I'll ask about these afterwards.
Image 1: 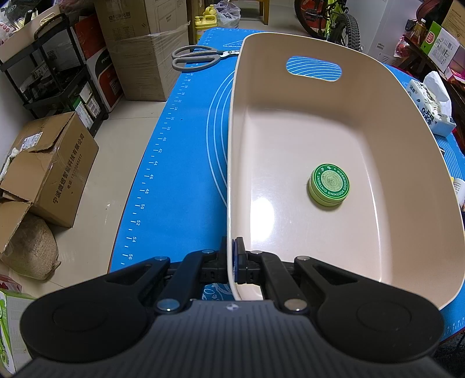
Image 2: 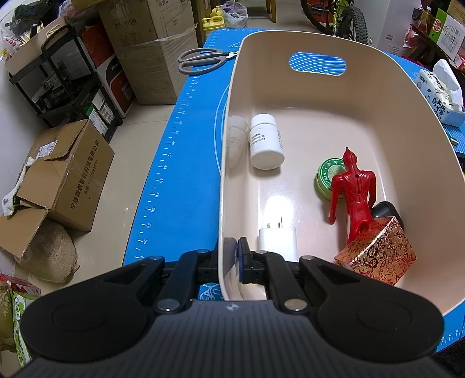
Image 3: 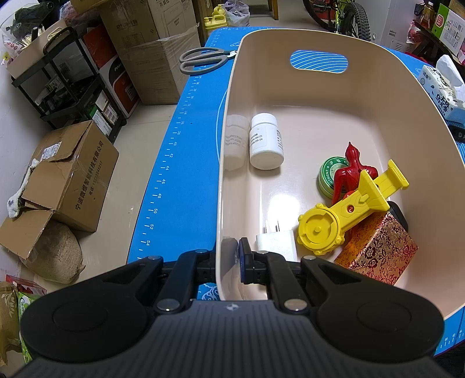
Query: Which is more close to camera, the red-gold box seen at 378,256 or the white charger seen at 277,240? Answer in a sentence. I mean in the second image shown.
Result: That would be the red-gold box.
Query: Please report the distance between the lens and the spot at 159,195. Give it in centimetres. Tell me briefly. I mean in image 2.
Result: 25.4 cm.
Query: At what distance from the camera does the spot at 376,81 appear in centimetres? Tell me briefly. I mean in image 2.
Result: 22.3 cm, roughly.
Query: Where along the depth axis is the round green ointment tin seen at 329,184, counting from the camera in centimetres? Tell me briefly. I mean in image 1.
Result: About 23.0 cm from the camera.
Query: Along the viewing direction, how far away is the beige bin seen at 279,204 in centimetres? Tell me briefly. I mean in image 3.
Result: Roughly 23.5 cm.
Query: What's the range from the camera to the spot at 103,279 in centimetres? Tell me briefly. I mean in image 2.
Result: 6.3 cm, roughly.
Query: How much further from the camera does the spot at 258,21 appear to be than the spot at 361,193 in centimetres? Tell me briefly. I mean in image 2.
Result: Roughly 131.1 cm farther from the camera.
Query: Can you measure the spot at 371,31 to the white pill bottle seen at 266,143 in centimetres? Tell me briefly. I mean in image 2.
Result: Roughly 164.3 cm in a straight line.
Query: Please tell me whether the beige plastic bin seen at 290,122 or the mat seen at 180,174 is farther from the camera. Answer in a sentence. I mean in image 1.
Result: The more distant is the beige plastic bin.
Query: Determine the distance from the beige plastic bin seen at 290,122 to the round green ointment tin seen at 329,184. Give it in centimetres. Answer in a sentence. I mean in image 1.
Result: That's roughly 11.8 cm.
